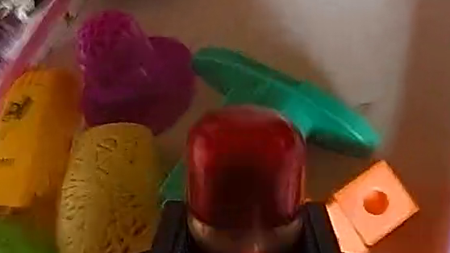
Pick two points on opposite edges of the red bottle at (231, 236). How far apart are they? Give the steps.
Actual size ≈ 2.4 cm
Endpoints: (192, 236), (297, 236)
Size in the image = 297 - 192 = 105 px
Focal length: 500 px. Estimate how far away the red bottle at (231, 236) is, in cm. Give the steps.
Depth = focal length * actual size / size in the image = 500 * 2.4 / 105 = 11.4 cm
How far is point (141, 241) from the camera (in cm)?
15.6
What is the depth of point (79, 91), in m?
0.211
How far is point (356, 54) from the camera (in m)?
0.207
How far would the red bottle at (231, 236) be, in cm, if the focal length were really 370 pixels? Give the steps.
Depth = focal length * actual size / size in the image = 370 * 2.4 / 105 = 8.5 cm
